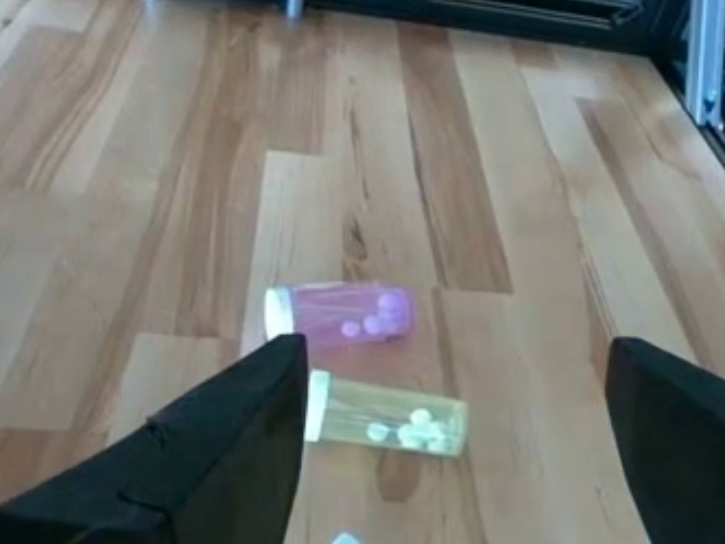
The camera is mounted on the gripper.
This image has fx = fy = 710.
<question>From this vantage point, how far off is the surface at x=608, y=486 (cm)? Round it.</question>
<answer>28</answer>
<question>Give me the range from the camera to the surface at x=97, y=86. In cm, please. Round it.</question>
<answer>43</answer>
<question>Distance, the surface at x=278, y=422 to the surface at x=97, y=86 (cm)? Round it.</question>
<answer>40</answer>
